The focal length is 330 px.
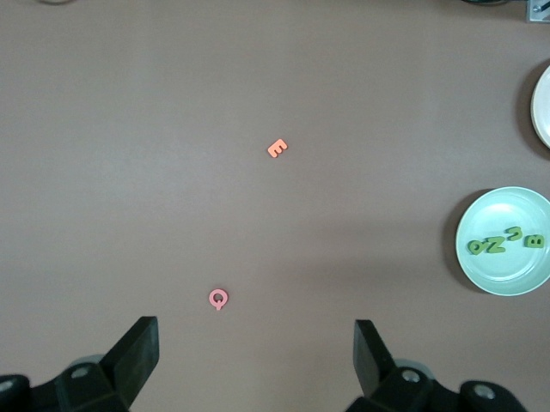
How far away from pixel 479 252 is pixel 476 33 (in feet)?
1.312

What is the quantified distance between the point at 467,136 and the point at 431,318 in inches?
13.66

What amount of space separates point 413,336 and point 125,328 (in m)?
0.537

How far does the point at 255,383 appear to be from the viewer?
0.619 metres

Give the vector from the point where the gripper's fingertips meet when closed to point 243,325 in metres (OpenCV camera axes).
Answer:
(-0.052, 0.152, 0.449)

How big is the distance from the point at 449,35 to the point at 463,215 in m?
0.328

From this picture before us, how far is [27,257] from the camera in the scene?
0.597 meters

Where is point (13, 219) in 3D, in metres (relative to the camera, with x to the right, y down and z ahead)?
(-0.475, 0.017, 0.593)

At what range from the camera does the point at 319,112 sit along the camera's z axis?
599mm

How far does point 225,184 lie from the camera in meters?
0.601

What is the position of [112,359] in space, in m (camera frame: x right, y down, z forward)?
(-0.058, 0.052, 0.116)

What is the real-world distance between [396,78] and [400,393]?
60.9 cm

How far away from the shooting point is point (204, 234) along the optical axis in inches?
23.77

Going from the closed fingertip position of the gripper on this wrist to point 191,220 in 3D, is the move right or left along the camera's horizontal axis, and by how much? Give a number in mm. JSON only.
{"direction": "left", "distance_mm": 146}

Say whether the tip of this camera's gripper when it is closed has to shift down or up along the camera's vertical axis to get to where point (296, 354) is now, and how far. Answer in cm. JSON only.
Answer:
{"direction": "down", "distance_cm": 20.7}

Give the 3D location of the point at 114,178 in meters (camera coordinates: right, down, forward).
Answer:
(-0.292, -0.057, 0.595)

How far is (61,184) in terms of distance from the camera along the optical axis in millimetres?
593

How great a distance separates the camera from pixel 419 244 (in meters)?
0.615

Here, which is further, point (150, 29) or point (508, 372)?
point (508, 372)

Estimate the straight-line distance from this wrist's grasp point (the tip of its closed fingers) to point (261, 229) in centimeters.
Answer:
44.3

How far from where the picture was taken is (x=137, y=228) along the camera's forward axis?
60.0 cm

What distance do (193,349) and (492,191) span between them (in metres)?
0.611

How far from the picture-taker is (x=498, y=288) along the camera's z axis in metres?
0.604

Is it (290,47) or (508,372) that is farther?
(508,372)
